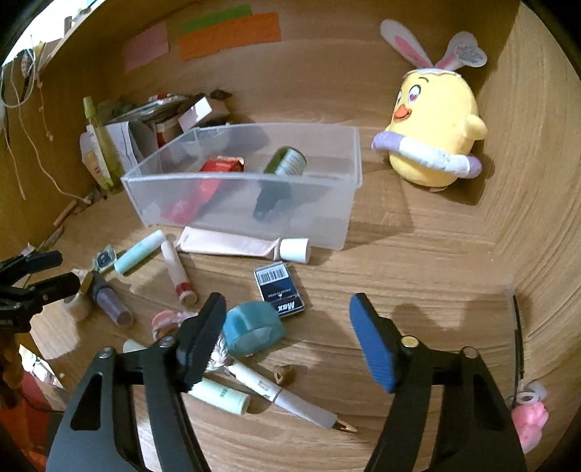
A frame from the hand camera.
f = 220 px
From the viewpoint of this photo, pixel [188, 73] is 33.1 cm away.
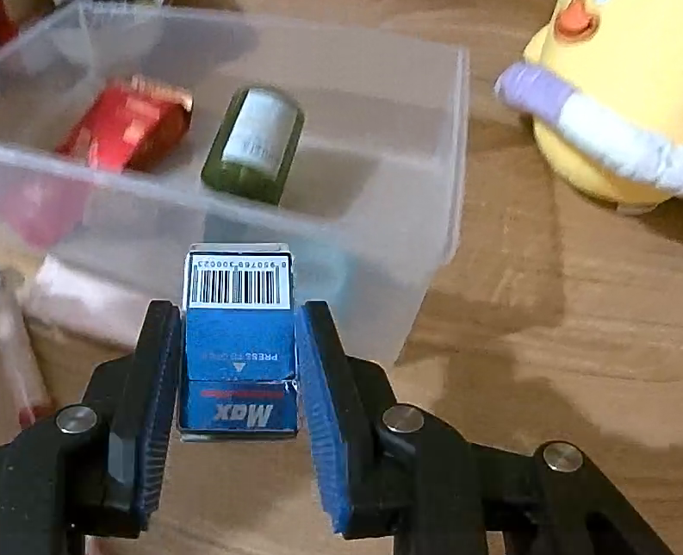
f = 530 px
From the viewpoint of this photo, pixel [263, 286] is 12.8 cm away.
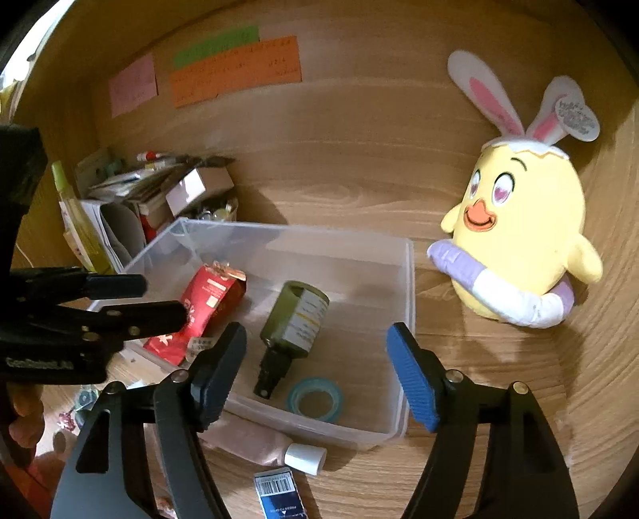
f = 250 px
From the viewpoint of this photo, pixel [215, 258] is 28.1 cm away.
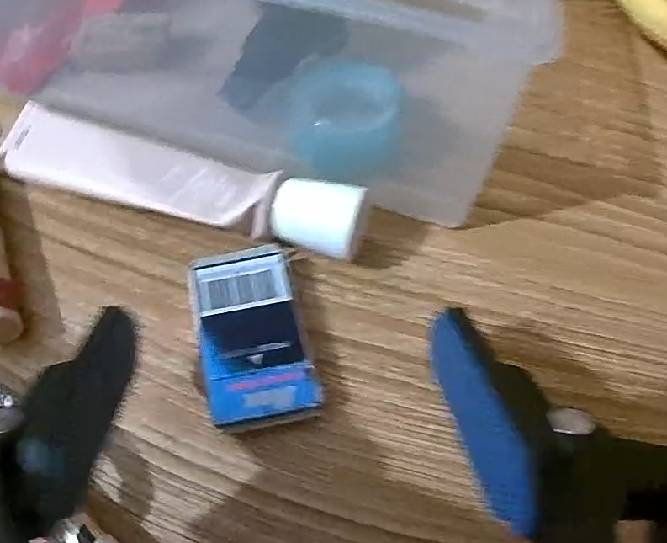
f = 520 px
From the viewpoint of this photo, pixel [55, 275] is 14.7 cm away.
